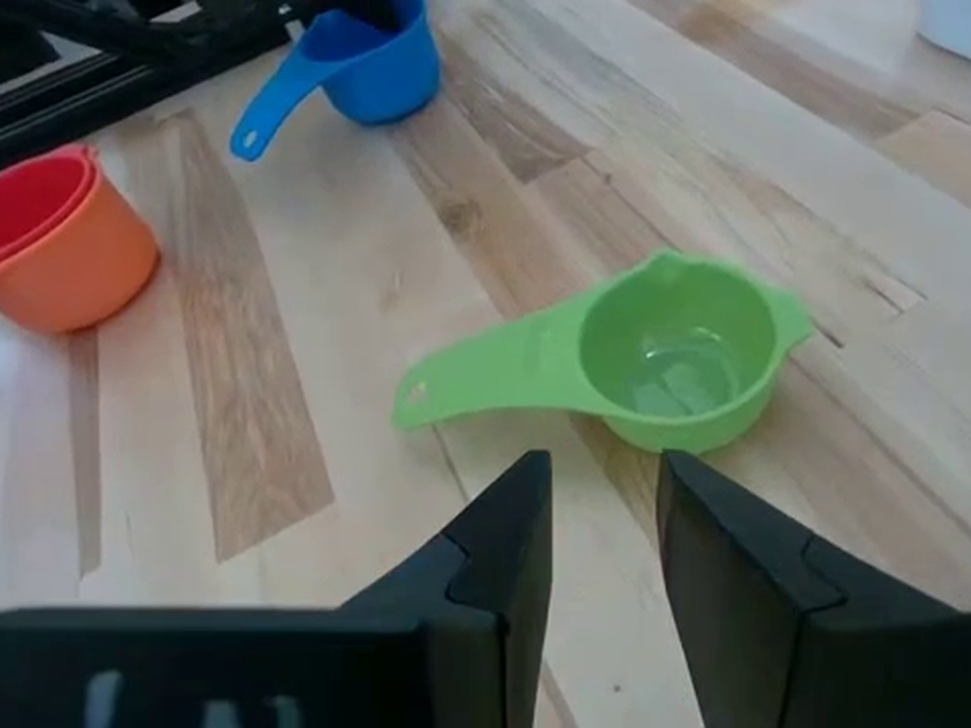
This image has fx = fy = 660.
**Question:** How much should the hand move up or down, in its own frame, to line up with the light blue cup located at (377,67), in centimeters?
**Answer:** 8.6 centimetres up

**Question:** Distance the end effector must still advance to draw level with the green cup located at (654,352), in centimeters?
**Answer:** approximately 12.6 centimetres

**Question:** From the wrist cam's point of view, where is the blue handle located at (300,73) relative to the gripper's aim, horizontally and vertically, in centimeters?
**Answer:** 14.6 centimetres left / 8.3 centimetres up

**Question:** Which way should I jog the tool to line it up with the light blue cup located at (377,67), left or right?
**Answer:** left

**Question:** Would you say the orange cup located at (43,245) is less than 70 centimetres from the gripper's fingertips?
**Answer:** yes

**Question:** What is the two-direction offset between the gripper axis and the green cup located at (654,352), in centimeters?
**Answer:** 2.7 centimetres right / 2.0 centimetres down

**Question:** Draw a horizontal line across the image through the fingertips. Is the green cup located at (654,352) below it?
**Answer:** no

